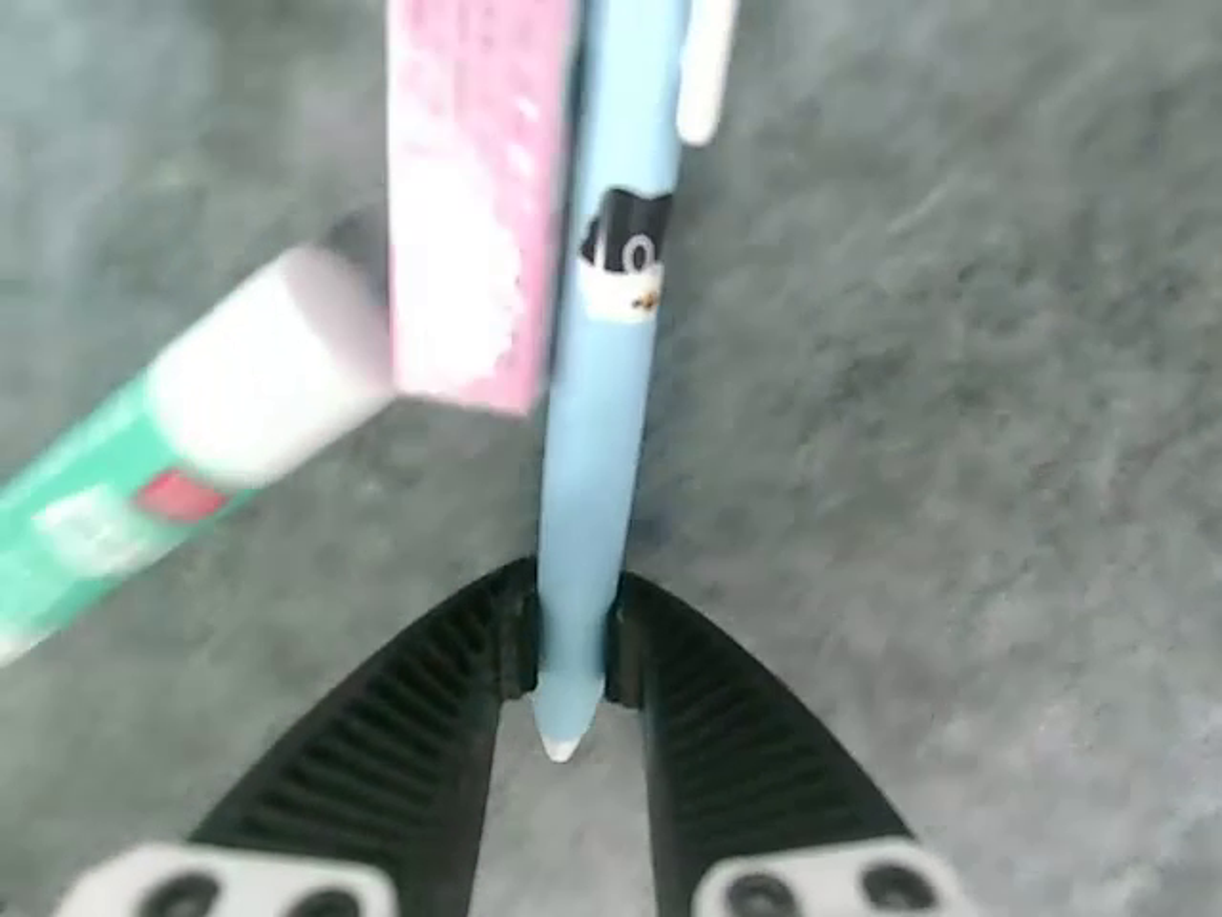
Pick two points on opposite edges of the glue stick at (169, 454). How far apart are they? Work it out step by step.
Real size ≈ 1.8 cm
Endpoints: (122, 386), (212, 516)
Size in the image = √((212 - 122)² + (516 - 386)²) = 158 px
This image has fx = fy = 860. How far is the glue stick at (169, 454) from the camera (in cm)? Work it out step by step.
Distance = focal length · real size / size in the image = 860 · 1.8 / 158 = 9.8 cm
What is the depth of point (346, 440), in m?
0.12
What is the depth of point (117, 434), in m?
0.10
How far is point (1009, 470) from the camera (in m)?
0.11
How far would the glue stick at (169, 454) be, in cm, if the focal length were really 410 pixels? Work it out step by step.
Distance = focal length · real size / size in the image = 410 · 1.8 / 158 = 4.7 cm
